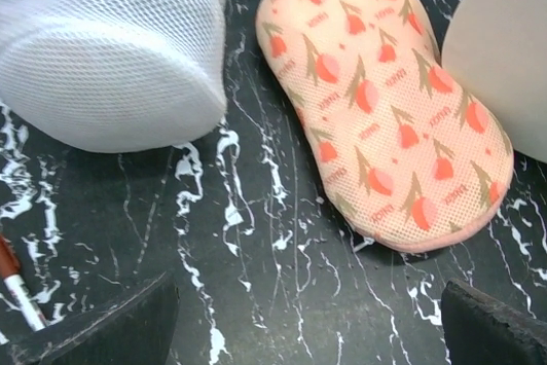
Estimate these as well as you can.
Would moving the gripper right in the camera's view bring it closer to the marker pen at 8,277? no
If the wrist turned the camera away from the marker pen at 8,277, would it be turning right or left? right
